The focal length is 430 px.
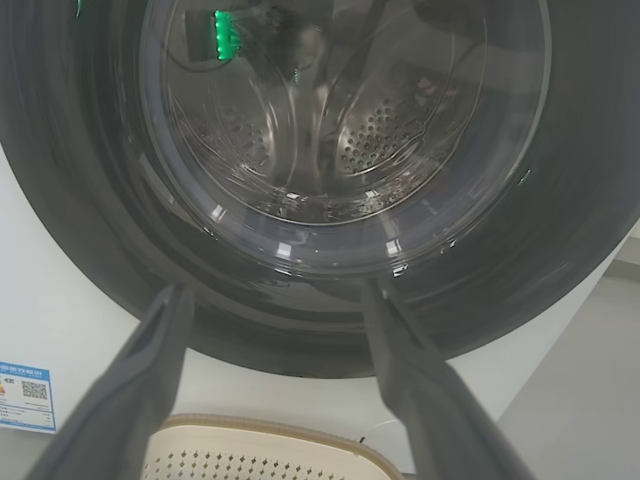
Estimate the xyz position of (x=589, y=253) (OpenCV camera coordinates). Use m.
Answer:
(0.204, 0.010, 0.337)

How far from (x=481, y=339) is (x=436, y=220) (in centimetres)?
10.9

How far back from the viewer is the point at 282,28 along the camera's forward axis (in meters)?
0.30

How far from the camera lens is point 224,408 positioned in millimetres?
464

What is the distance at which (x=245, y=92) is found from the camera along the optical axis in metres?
0.32

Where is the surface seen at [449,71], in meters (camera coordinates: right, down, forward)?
(0.097, -0.126, 0.321)

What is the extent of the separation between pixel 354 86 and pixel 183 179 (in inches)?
5.96

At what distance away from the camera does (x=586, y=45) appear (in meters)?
0.27

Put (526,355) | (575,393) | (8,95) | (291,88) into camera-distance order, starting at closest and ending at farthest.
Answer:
(8,95)
(291,88)
(526,355)
(575,393)

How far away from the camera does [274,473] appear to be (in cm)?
45.9

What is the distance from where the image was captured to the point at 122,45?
0.26 meters

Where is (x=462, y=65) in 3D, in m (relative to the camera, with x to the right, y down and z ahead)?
(0.105, -0.129, 0.316)

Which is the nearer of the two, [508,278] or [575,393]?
[508,278]

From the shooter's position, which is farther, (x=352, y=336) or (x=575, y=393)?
(x=575, y=393)

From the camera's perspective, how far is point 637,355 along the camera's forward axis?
3.253 feet

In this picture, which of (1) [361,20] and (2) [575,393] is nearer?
(1) [361,20]

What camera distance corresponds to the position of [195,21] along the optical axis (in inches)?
10.92

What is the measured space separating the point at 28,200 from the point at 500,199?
1.147 ft

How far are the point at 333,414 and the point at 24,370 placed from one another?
325mm

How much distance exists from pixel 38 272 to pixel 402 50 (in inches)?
13.70

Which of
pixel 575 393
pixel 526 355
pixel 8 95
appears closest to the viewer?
pixel 8 95

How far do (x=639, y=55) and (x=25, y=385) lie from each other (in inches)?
23.23

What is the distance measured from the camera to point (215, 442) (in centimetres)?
43.0
